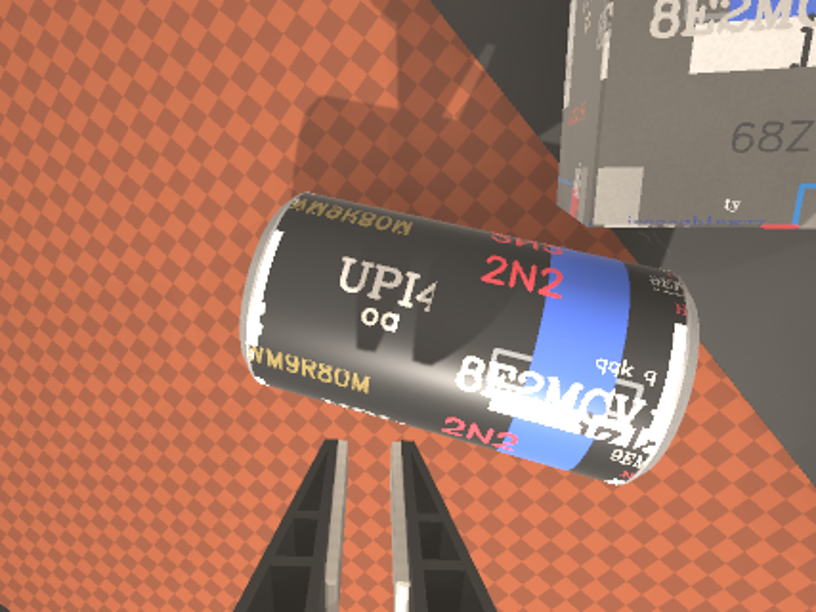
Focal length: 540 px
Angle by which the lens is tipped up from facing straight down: 17 degrees
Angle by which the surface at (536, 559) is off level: 0 degrees
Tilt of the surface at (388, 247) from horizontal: 51 degrees
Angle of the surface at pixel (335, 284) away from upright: 64 degrees
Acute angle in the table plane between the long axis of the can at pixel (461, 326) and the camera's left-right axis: 12 degrees
